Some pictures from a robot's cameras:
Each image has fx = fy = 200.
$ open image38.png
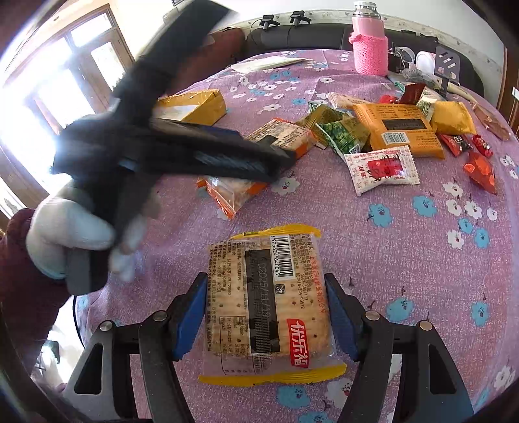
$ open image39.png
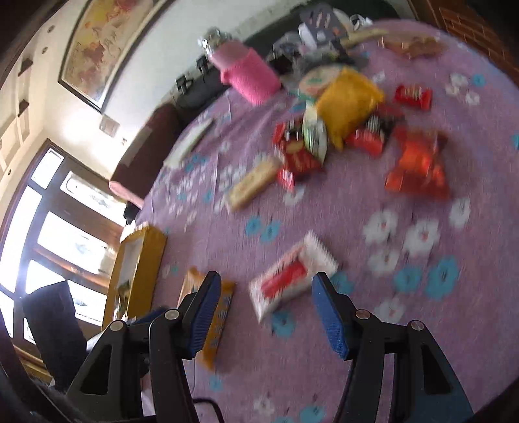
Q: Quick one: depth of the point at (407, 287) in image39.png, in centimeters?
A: It's about 9.7 cm away.
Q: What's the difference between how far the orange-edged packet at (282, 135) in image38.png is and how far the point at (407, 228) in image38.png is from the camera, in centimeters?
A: Roughly 6.1 cm.
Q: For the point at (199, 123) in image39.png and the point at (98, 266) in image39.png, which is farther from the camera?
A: The point at (98, 266) in image39.png is further.
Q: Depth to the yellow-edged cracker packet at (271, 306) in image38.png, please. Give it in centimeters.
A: I'd say 9.4 cm.
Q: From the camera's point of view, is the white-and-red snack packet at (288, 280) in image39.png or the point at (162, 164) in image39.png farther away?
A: I think the point at (162, 164) in image39.png.
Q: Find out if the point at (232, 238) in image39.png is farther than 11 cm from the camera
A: yes
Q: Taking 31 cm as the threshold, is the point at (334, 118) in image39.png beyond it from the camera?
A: no
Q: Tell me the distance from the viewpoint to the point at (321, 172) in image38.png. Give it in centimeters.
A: Roughly 17.8 cm.
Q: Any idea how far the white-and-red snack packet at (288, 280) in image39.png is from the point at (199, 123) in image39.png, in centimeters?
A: Just about 63.1 cm.
